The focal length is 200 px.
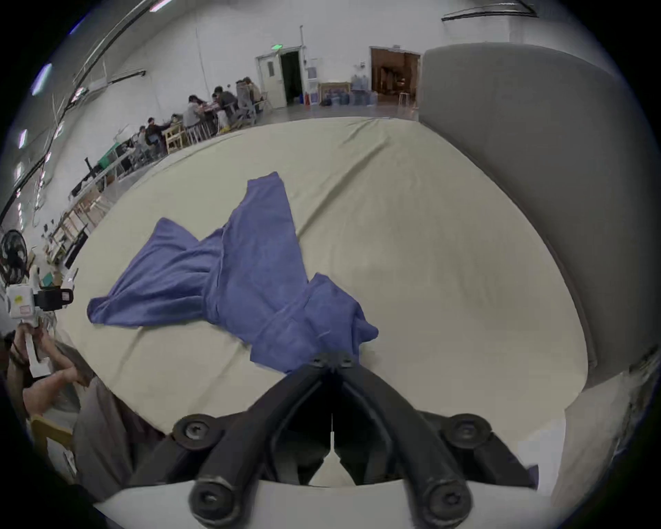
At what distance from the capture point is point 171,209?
1.500 ft

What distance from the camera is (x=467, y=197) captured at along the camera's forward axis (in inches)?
15.38

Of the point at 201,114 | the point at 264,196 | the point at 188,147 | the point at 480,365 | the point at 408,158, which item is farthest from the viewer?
the point at 201,114

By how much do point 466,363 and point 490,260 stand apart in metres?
0.20

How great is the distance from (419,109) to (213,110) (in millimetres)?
4824

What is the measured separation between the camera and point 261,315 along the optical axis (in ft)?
0.79

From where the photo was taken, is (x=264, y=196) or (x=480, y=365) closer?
(x=480, y=365)

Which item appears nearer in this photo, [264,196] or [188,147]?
[264,196]

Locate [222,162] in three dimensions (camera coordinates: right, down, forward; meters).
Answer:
(-0.433, -0.412, 0.640)

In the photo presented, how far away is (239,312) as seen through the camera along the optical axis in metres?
0.24

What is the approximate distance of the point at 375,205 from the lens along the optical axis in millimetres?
373

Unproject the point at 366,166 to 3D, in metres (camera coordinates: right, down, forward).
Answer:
(0.101, -0.272, 0.491)

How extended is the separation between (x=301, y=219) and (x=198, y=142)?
5385mm

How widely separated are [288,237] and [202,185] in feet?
1.49

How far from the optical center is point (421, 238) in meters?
0.31

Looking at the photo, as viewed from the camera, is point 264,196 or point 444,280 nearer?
point 444,280

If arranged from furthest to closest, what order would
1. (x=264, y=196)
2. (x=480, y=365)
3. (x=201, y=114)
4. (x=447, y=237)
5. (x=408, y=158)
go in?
(x=201, y=114) → (x=408, y=158) → (x=264, y=196) → (x=447, y=237) → (x=480, y=365)

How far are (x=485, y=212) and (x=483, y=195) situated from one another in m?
0.09

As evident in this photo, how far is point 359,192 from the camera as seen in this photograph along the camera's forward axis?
0.41 metres

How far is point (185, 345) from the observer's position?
216 mm

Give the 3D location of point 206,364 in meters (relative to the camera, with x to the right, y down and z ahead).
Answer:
(-0.162, 0.130, 0.202)

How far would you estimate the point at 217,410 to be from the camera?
16.6cm

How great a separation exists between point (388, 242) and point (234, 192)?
404mm
